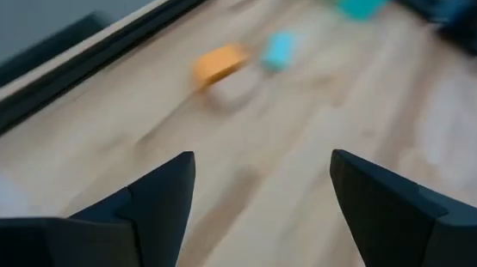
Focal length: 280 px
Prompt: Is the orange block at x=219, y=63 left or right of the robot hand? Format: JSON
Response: {"result": "left"}

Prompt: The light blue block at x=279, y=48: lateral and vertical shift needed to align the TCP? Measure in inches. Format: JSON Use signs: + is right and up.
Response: {"right_in": 2, "up_in": 0}

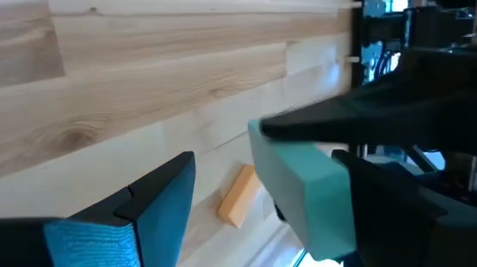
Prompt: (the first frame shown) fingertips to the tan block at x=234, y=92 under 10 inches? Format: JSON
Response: {"result": true}

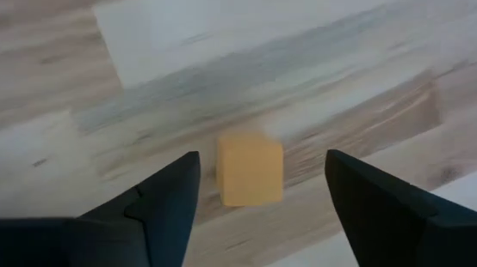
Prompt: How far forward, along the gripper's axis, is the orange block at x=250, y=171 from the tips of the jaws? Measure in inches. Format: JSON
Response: {"result_in": 1}

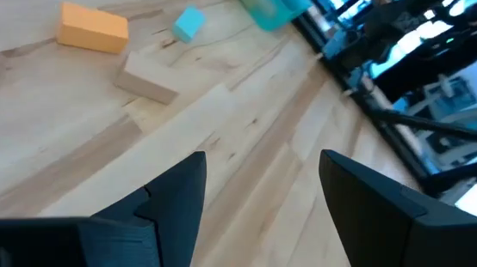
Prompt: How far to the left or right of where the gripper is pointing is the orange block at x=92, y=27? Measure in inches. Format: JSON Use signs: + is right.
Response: {"right_in": -6}

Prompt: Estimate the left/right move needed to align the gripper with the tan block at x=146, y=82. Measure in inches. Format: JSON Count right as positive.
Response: {"right_in": -4}

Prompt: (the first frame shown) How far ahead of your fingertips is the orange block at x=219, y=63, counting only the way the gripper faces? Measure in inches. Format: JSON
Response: {"result_in": 9}

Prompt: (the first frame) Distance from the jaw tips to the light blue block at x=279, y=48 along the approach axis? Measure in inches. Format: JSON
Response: {"result_in": 12}

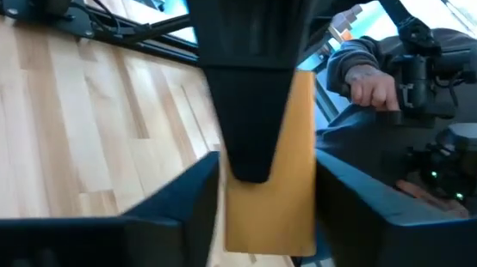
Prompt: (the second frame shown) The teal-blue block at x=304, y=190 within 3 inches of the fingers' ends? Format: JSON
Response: {"result": true}

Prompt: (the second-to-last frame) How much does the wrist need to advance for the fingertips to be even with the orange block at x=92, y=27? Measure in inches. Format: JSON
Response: {"result_in": 7}

